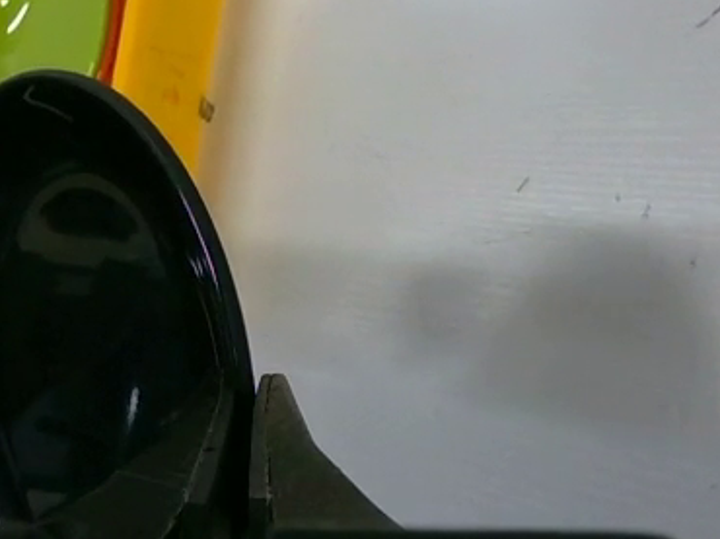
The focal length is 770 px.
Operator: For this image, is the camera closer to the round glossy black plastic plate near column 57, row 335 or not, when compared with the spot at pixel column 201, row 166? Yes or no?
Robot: Yes.
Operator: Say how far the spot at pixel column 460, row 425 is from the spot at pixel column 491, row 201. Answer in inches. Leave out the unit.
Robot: 3.4
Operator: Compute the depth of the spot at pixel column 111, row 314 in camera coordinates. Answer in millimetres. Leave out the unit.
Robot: 183
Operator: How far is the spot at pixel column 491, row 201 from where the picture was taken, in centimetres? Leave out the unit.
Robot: 30.2
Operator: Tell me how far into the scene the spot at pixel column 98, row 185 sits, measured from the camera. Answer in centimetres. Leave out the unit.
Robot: 18.1
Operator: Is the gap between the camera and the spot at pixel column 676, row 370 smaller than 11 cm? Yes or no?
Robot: No.
